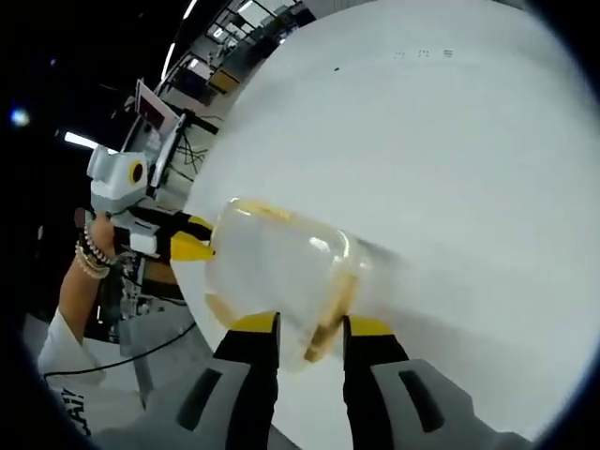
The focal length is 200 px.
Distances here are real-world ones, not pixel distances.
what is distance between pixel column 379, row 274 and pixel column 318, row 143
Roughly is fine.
About 191 mm.

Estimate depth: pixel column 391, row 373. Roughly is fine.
Depth: 51 mm.

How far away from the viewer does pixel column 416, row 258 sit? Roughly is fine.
150 mm.

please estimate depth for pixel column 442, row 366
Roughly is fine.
The depth is 106 mm.

